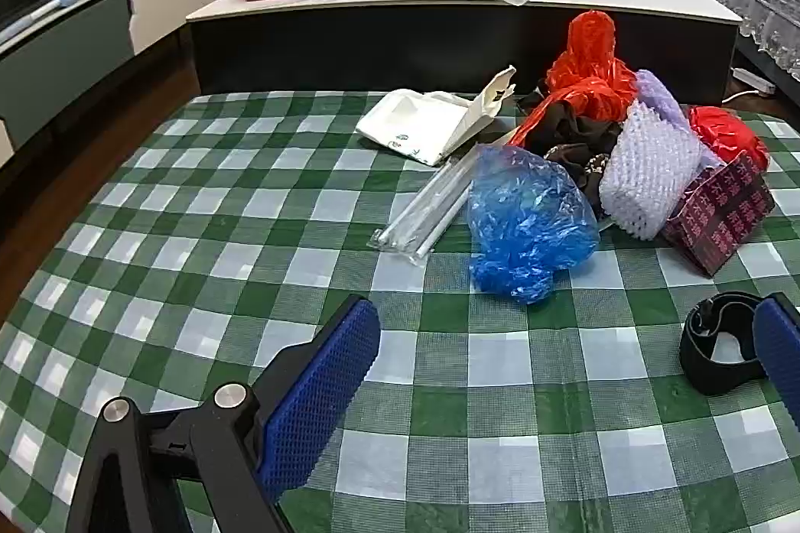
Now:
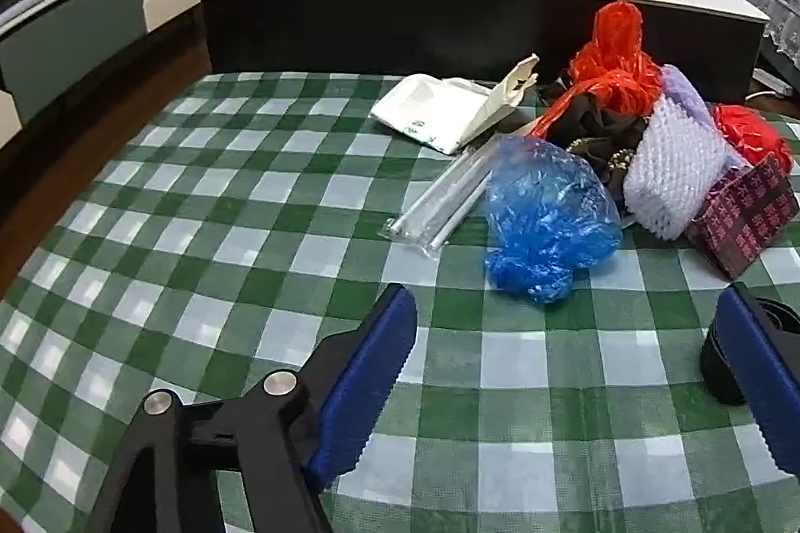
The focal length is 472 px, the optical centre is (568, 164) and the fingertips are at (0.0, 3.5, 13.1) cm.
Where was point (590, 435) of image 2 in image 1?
[574, 428]
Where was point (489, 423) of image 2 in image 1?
[478, 419]
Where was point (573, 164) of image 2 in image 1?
[550, 170]
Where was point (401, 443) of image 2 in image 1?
[394, 442]
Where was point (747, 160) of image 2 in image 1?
[722, 159]
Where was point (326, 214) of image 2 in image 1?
[317, 228]
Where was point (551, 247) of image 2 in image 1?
[531, 250]
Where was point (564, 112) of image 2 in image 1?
[541, 120]
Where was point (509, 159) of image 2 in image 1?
[489, 168]
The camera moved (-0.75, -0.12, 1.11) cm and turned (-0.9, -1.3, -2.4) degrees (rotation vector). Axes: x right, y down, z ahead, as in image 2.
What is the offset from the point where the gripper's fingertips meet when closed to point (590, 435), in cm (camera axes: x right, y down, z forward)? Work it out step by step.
Match in image 1: (574, 428)
Lens distortion: too large to triangulate
Estimated depth ≈ 18.1 cm
Right of the camera ≈ 0.9 cm
Down from the camera ≈ 11.8 cm
Offset = (right, down, depth) - fingertips = (0.9, 11.8, 18.1) - (0.0, 3.5, 13.1) = (0.9, 8.3, 5.0) cm
Between the fingers? no
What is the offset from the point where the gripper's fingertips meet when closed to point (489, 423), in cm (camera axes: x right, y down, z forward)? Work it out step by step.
Match in image 1: (478, 419)
Lens distortion: noticeable, but triangulation still works here
With the camera's turn undone = (478, 419) rotated by (0.9, 1.3, 2.4) degrees = (479, 405)
Disparity in y = 405 - 423 = -18 px
Pixels from centre = 405 - 164 = 241 px
Depth = (focal length · move down - pixels from centre · move ahead) / disparity = (472 · (-0.12) - 241 · 1.11) / (-18) = (-56.64 - 267.51) / (-18) = -324.15 / (-18) = 18.0 cm
Right of the camera ≈ -3.4 cm
Down from the camera ≈ 11.1 cm
Offset = (right, down, depth) - fingertips = (-3.4, 11.1, 18.0) - (0.0, 3.5, 13.1) = (-3.4, 7.6, 4.9) cm
Between the fingers? no
